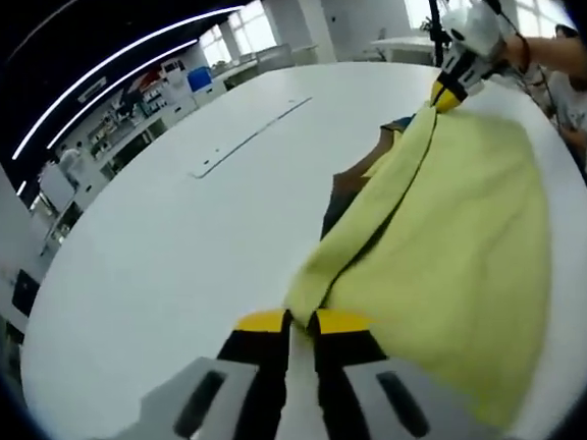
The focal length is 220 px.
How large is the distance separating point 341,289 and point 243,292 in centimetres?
7.5

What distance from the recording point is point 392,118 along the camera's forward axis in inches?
10.57

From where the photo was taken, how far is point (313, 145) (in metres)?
0.268

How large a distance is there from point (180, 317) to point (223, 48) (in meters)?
6.957

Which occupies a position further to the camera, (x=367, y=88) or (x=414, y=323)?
(x=367, y=88)

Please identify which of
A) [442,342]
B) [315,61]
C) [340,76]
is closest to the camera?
[442,342]

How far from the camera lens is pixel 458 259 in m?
0.115

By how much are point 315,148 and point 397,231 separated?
16.1 cm

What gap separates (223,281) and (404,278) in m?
0.138

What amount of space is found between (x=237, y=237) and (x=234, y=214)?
3.4 cm

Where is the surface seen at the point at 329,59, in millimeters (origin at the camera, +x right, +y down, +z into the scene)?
(730, -3336, 3519)

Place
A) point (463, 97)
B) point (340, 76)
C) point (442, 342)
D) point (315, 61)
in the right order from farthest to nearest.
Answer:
point (315, 61), point (340, 76), point (463, 97), point (442, 342)

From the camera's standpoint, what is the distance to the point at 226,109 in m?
0.571

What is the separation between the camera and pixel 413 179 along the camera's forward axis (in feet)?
0.566

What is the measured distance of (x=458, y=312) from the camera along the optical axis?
9.4 centimetres

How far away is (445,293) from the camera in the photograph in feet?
0.343

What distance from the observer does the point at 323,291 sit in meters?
0.130

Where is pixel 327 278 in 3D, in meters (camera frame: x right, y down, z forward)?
(0.022, 0.038, 0.134)

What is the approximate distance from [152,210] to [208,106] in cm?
63.9

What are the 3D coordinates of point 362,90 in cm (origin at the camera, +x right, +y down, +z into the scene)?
(14.5, -27.7, 38.2)

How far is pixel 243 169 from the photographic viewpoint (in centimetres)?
27.9

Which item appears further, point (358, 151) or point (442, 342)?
point (358, 151)

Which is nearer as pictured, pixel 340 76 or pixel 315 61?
pixel 340 76
